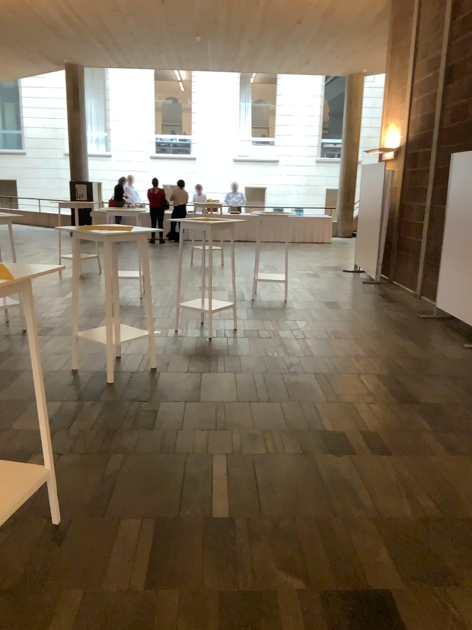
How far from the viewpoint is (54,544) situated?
89.1 inches

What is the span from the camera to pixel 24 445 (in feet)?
10.2

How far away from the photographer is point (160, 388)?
399 centimetres

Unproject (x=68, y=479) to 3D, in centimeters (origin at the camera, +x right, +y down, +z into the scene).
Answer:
(-89, 88, 275)

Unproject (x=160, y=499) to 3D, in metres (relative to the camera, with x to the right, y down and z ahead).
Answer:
(-0.38, 0.93, 2.60)

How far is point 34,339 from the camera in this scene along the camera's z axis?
2123 millimetres

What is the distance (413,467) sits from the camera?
116 inches

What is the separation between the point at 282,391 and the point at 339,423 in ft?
2.07

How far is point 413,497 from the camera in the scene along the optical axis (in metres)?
2.68

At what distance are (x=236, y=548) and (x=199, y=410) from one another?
56.5 inches

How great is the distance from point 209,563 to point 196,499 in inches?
18.2

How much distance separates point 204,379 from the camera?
4.21 metres

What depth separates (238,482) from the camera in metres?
2.76

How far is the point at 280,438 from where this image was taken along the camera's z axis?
3.27 meters

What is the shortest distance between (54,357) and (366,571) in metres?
3.39

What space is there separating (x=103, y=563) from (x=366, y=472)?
1.47m

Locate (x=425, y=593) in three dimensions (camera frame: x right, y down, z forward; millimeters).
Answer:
(735, 1092, 2043)
